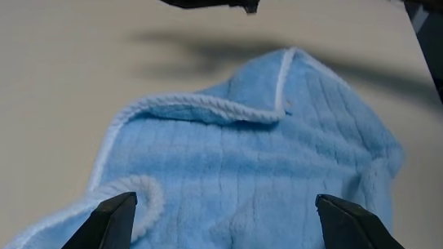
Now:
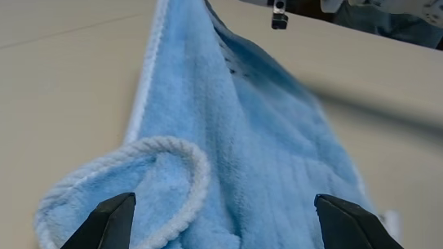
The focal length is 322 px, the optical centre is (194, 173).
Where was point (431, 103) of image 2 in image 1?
[340, 38]
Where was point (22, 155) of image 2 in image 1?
out of view
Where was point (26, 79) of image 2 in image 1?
out of view
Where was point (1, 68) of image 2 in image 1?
out of view
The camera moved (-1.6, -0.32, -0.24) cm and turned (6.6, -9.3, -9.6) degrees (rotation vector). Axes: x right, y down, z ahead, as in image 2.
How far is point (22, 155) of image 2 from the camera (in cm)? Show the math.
Same point in image 1: out of view, so can't triangulate
Depth: about 25.7 cm
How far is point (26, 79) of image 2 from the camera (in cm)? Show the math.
Same point in image 1: out of view, so can't triangulate
Depth: about 35.4 cm
